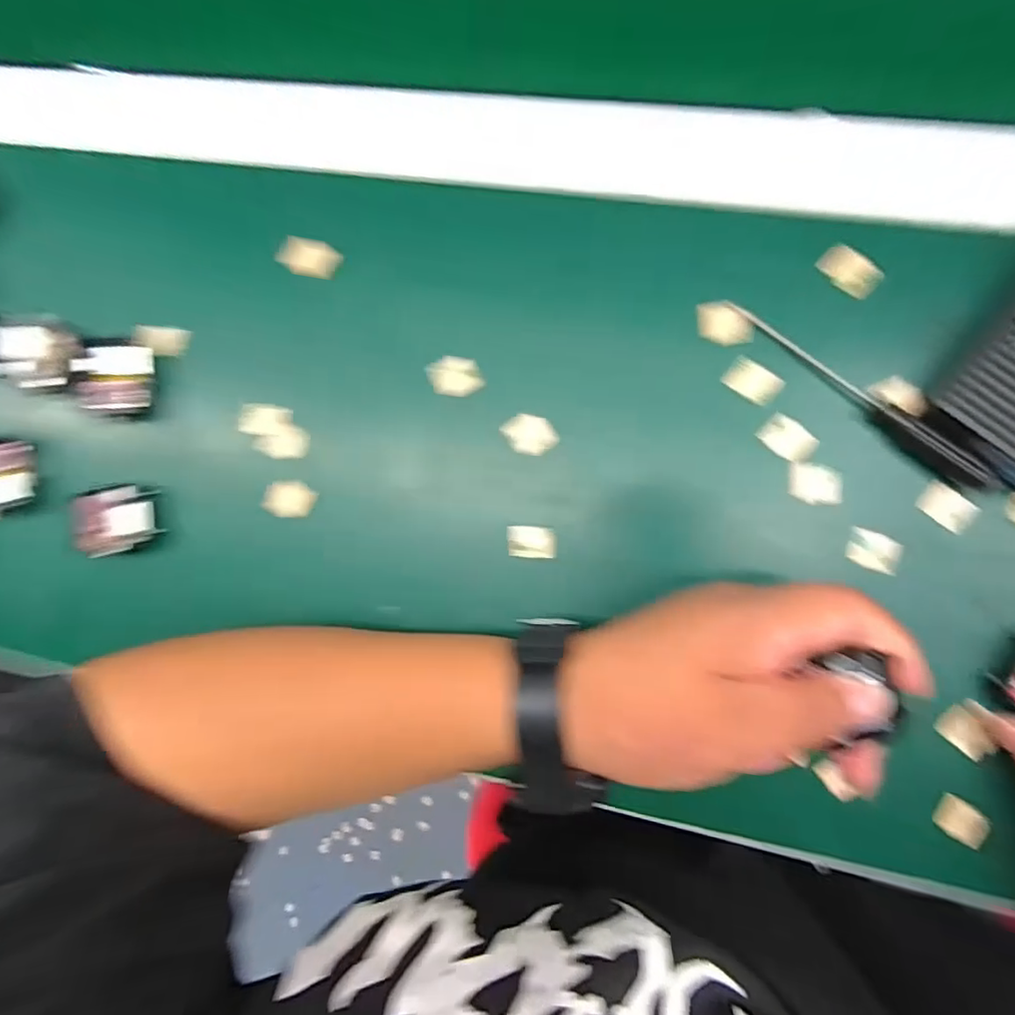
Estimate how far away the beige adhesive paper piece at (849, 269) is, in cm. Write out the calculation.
Endpoints: (826, 251), (872, 292)
Physical span ≈ 2.8 cm
Span in pixels = √((872 - 826)² + (292 - 251)²) = 62 px
Focal length ≈ 570 px
Distance = focal length · physical span / span in pixels = 570 · 2.8 / 62 = 25.7 cm
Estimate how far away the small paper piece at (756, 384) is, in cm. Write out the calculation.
Endpoints: (729, 367), (775, 398)
Physical span ≈ 2.6 cm
Span in pixels = √((775 - 729)² + (398 - 367)²) = 55 px
Distance = focal length · physical span / span in pixels = 570 · 2.6 / 55 = 26.9 cm
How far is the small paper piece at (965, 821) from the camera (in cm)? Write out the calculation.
Endpoints: (936, 806), (987, 838)
Physical span ≈ 2.8 cm
Span in pixels = √((987 - 936)² + (838 - 806)²) = 60 px
Distance = focal length · physical span / span in pixels = 570 · 2.8 / 60 = 26.6 cm
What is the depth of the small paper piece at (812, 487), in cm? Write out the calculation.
Endpoints: (788, 484), (842, 484)
Physical span ≈ 2.5 cm
Span in pixels = 842 - 788 = 54 px
Distance = focal length · physical span / span in pixels = 570 · 2.5 / 54 = 26.4 cm
